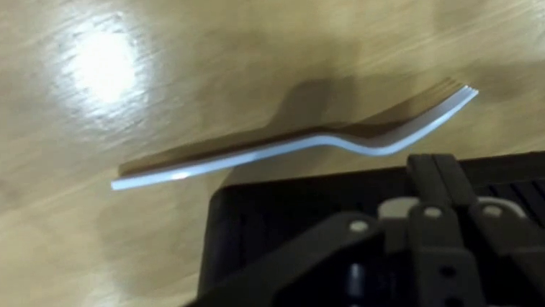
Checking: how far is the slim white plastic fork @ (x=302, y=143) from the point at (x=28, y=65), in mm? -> 110 mm
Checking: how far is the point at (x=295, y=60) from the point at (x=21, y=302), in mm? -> 187 mm
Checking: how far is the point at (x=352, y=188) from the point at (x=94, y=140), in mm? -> 111 mm
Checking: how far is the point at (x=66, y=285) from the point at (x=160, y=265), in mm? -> 47 mm
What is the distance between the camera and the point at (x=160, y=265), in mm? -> 273 mm
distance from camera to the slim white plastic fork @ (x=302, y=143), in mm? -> 228 mm
